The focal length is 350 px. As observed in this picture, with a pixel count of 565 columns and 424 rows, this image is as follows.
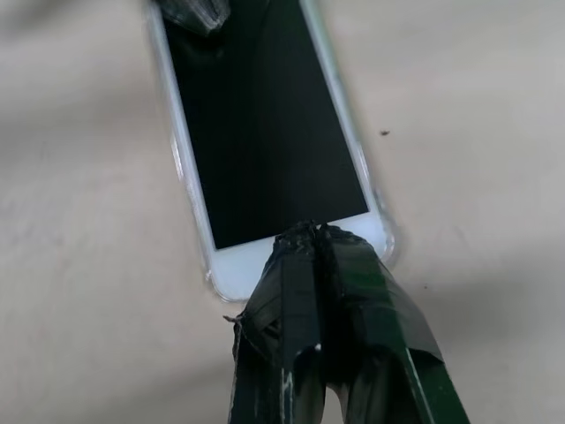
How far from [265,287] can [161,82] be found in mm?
79

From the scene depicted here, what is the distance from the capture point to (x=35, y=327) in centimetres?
10.0

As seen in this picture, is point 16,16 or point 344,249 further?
point 16,16

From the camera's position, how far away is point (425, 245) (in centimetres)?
10.6

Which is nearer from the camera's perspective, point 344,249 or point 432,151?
point 344,249

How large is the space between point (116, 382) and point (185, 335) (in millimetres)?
23

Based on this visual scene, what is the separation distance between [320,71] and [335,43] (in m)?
0.01

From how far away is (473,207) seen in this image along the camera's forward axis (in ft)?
0.35

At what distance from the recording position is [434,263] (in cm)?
10.3

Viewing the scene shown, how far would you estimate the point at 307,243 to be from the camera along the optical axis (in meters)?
0.09

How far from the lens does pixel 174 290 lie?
10.2cm

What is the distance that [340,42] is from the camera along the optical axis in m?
0.12

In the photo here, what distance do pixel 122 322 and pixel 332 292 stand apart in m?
0.07

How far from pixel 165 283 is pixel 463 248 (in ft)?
0.29

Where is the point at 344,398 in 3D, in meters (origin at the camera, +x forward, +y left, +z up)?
(0.065, -0.013, -0.035)

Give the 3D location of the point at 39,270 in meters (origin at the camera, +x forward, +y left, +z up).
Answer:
(0.103, 0.072, -0.018)

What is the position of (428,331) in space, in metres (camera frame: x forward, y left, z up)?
(0.062, -0.027, -0.022)

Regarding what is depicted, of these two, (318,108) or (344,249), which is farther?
(318,108)

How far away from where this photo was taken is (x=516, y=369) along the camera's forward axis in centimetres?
9.4

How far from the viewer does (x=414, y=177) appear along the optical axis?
0.11 meters

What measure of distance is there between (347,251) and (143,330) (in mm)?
64
